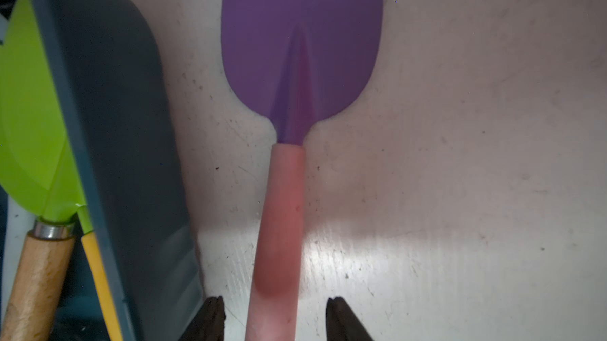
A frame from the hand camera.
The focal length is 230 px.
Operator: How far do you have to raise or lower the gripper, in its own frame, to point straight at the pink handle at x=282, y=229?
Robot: 2.2 centimeters up
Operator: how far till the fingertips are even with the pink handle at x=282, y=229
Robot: 2.3 centimeters
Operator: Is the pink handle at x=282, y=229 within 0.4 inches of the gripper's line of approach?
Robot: Nope
